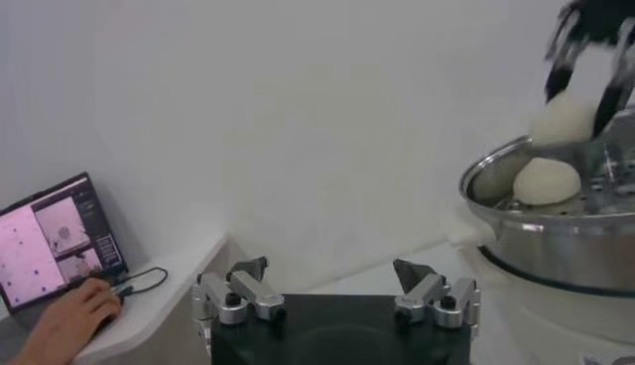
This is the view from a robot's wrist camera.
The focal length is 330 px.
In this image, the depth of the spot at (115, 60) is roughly 70 cm.
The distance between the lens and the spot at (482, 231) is 35 cm.
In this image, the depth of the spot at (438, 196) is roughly 71 cm.
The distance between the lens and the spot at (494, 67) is 64 cm.
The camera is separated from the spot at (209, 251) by 68 cm.
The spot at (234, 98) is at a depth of 69 cm.
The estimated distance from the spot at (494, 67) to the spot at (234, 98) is 53 cm.
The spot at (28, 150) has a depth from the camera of 76 cm.
